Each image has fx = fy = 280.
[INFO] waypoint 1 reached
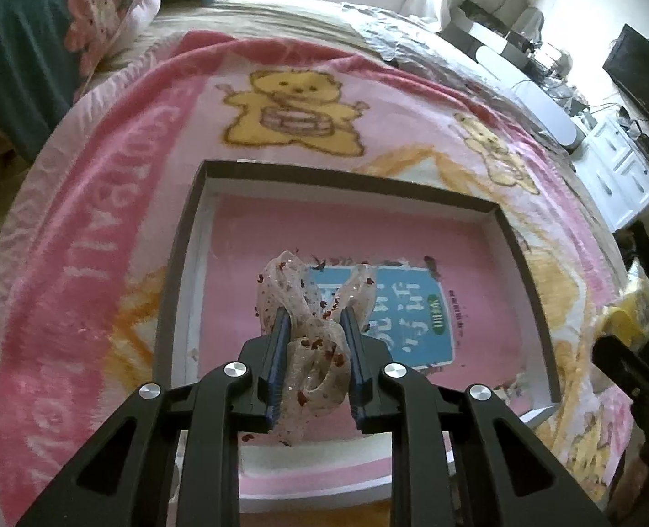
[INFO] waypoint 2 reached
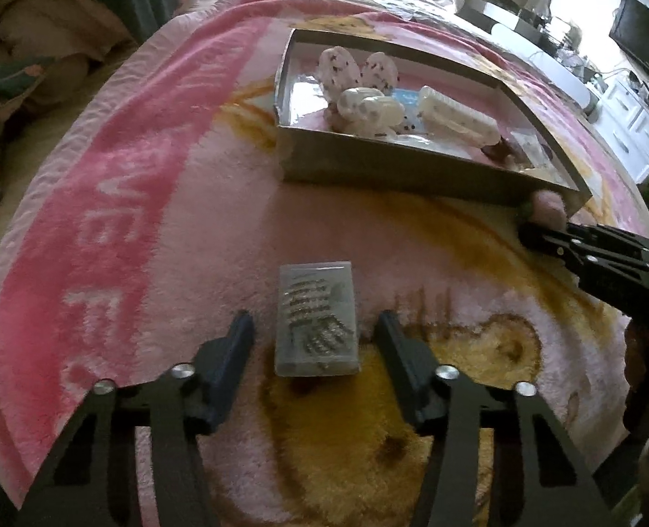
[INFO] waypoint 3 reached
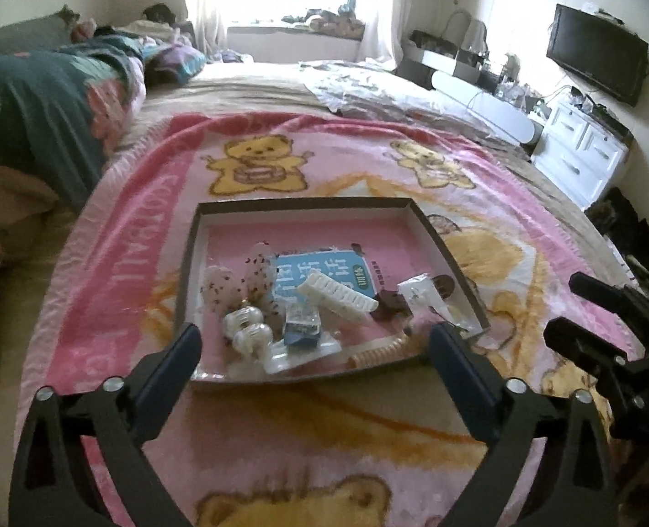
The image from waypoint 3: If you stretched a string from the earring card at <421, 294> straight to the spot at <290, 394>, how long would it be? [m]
The distance separating the earring card at <421, 294> and the spot at <290, 394> is roughly 0.166 m.
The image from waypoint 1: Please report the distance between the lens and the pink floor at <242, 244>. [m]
Relative to the camera, the pink floor at <242, 244> sits at a depth of 0.206 m.
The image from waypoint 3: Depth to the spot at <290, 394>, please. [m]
The spot at <290, 394> lies at roughly 0.227 m from the camera.
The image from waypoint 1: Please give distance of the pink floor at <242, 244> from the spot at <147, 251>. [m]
Measured point to point, the pink floor at <242, 244> and the spot at <147, 251> are 0.075 m apart.
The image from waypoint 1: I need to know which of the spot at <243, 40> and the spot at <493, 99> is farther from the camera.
Comparing the spot at <243, 40> with the spot at <493, 99>, the object at greater depth is the spot at <493, 99>.
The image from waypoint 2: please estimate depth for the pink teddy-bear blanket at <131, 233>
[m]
The pink teddy-bear blanket at <131, 233> has a depth from the camera of 0.132 m.
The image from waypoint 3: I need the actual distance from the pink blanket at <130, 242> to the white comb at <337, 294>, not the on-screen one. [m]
In the real scene, the pink blanket at <130, 242> and the white comb at <337, 294> are separated by 0.281 m, point to point.
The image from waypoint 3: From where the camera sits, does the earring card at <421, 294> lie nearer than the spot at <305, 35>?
Yep
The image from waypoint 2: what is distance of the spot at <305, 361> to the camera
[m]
The photo places the spot at <305, 361> at a depth of 0.102 m.
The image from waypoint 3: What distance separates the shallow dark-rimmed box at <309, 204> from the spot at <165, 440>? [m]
In the real scene, the shallow dark-rimmed box at <309, 204> and the spot at <165, 440> are separated by 0.321 m, point to point.
